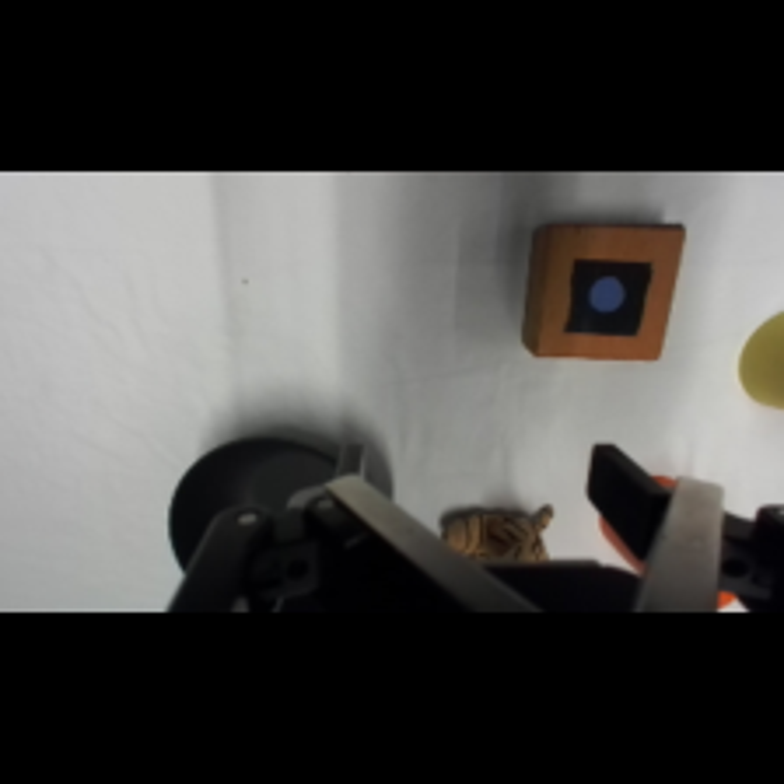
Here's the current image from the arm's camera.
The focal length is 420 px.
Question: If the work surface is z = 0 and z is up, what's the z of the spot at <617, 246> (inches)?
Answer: About 1.5 inches.

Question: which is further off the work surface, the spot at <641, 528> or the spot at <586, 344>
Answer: The spot at <641, 528>.

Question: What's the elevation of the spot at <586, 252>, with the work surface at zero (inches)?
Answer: About 1.5 inches.

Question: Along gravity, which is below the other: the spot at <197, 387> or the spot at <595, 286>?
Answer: The spot at <197, 387>.

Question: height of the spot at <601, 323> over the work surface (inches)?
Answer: About 1.5 inches.

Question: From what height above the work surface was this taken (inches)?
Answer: About 13.3 inches.

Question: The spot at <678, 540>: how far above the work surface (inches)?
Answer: About 10.2 inches.

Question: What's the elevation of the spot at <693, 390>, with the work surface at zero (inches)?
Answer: About 0.0 inches.

